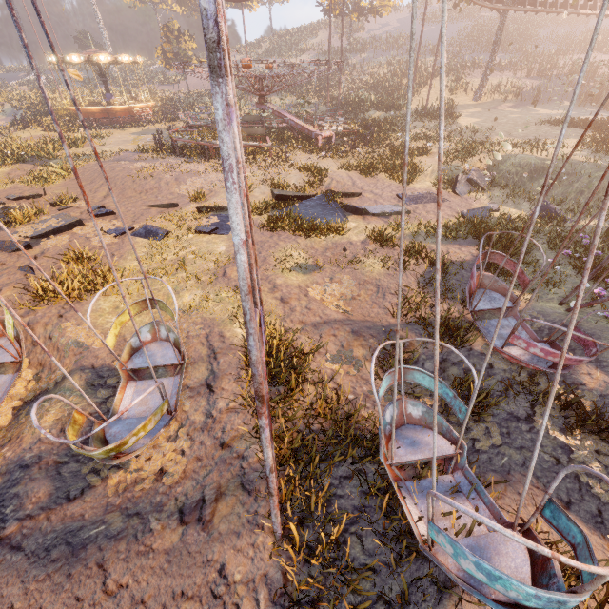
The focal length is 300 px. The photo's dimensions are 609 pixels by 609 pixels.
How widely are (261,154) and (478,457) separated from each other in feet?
54.1

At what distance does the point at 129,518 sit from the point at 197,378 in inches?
75.8

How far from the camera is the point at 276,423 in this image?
421cm

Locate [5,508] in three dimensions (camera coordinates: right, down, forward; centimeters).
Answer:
(-343, 234, 349)

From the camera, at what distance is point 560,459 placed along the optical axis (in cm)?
402

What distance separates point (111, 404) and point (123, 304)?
2.48 m

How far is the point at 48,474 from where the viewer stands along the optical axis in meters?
3.80

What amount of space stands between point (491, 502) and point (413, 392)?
190 cm

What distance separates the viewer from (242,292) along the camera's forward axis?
2018mm

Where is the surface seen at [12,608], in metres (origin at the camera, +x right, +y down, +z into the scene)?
(-2.74, 2.86, 2.86)

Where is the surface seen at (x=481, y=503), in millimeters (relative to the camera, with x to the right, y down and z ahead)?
(1839, 2077, 3172)

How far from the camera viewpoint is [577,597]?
175 cm

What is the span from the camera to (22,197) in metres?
12.0

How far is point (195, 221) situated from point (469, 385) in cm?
895

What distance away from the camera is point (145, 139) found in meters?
21.9

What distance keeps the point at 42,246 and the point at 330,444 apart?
9670 millimetres

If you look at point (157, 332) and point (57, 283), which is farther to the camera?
point (57, 283)

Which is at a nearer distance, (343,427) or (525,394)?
(343,427)

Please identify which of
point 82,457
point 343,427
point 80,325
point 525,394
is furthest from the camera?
point 80,325

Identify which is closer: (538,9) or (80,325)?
(80,325)

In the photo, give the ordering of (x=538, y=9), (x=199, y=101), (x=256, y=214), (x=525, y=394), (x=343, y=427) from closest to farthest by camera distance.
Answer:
1. (x=343, y=427)
2. (x=525, y=394)
3. (x=256, y=214)
4. (x=538, y=9)
5. (x=199, y=101)

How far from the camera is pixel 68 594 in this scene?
2961mm

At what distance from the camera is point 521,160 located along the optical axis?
1251cm
